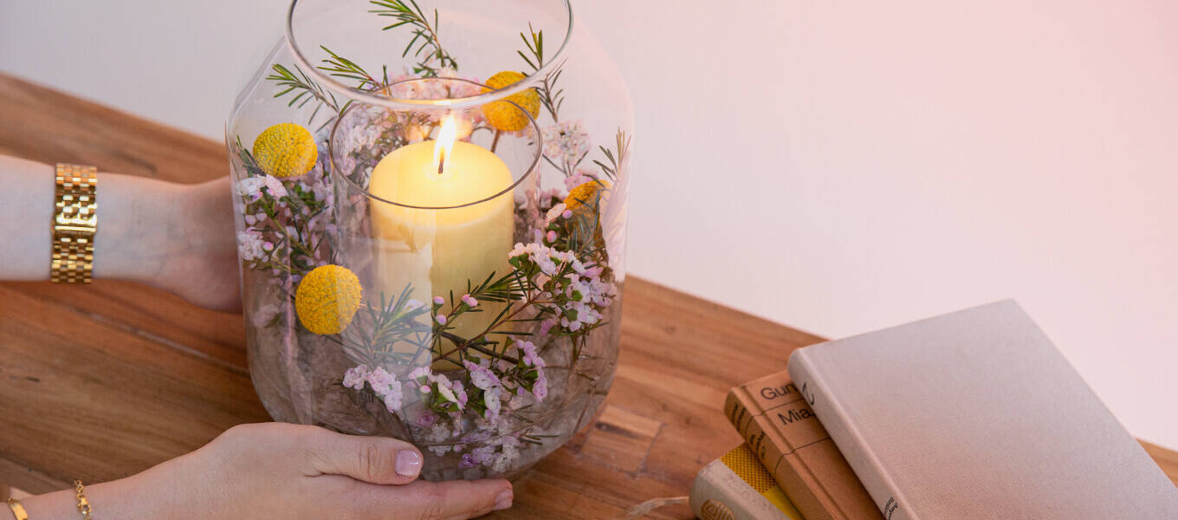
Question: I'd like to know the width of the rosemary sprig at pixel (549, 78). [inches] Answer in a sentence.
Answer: From the image, the width of the rosemary sprig at pixel (549, 78) is estimated at 0.7in.

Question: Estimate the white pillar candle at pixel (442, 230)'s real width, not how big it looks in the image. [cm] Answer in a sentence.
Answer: The white pillar candle at pixel (442, 230) has a width of 6.0cm.

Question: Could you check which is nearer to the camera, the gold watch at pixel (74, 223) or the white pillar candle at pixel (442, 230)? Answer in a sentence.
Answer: Comparing the gold watch at pixel (74, 223) with the white pillar candle at pixel (442, 230), the nearer to the camera is the white pillar candle.

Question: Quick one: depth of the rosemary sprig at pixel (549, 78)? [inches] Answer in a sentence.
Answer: Seen from the camera, the rosemary sprig at pixel (549, 78) lies at a depth of 27.6in.

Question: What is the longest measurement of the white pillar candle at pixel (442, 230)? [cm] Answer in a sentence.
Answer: From one end to the other, the white pillar candle at pixel (442, 230) is roughly 10.6cm.

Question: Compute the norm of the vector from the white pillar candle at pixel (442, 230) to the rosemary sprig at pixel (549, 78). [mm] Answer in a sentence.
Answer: The vector from the white pillar candle at pixel (442, 230) to the rosemary sprig at pixel (549, 78) has a length of 101mm.

